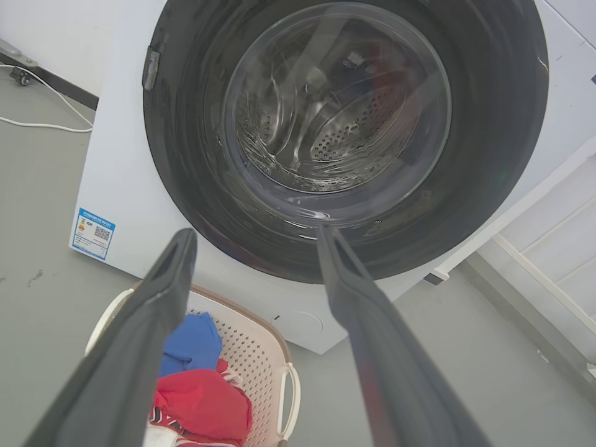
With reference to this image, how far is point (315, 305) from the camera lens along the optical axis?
24.80 inches

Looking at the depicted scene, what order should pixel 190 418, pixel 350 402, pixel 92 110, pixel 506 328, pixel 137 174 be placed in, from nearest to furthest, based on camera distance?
pixel 190 418 → pixel 137 174 → pixel 350 402 → pixel 92 110 → pixel 506 328

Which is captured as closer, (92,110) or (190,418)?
(190,418)

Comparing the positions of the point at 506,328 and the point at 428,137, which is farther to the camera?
the point at 506,328

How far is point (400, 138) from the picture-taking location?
451 mm

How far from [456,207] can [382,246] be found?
116 mm

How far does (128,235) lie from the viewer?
53.8 cm

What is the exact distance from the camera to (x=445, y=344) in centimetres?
111.6

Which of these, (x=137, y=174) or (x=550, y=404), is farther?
(x=550, y=404)

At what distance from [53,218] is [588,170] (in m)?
2.165

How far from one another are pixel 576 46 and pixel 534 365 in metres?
1.476

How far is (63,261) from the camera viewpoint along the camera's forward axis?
1.867ft

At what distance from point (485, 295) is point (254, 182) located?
1.620 metres

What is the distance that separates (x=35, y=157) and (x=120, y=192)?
1.483 feet

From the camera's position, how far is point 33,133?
756 millimetres

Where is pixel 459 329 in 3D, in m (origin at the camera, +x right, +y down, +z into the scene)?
(0.627, 0.417, 1.247)

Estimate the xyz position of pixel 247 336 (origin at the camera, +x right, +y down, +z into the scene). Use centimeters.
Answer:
(-9.6, 21.2, 56.9)

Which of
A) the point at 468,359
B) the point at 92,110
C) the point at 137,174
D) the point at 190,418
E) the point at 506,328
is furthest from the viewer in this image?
the point at 506,328

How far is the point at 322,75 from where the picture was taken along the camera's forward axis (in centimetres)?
41.1

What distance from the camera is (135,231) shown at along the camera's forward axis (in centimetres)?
53.3

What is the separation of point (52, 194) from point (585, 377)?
91.93 inches

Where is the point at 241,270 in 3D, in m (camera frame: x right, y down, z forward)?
(-0.108, 0.090, 0.577)

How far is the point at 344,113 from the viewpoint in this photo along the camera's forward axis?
0.448 m
